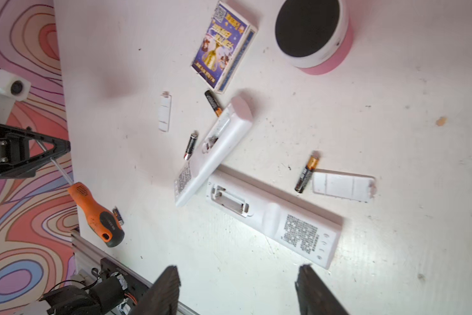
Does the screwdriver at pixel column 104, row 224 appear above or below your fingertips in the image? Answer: above
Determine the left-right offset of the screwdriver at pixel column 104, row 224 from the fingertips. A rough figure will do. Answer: left by 17 cm
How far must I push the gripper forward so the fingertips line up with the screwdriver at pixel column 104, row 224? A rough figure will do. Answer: 16 cm
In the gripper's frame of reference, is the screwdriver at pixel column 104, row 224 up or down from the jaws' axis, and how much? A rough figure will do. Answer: down by 12 cm
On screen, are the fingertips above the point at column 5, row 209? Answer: no
